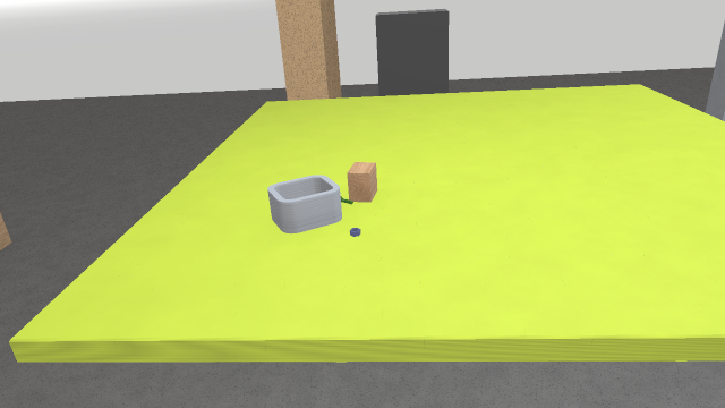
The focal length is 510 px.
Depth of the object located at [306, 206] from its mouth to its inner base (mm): 37
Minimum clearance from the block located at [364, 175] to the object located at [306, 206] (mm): 31
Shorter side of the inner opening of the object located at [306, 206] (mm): 62
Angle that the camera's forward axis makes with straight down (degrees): 66
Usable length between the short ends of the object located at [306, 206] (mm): 72
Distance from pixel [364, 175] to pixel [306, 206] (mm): 116
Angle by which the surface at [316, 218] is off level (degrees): 90
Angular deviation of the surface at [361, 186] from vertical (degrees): 0
